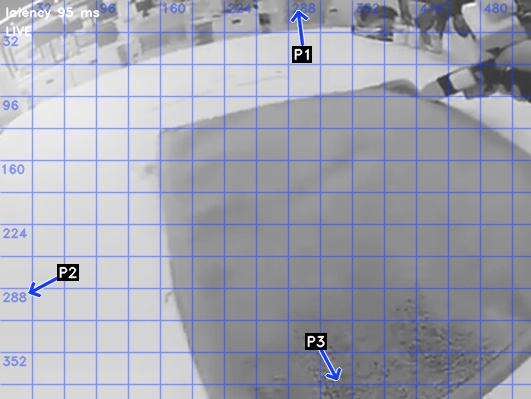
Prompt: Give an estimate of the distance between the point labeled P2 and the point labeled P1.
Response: 293.5 centimetres

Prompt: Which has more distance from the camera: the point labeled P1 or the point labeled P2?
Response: the point labeled P1

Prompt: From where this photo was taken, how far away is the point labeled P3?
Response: 12.7 centimetres

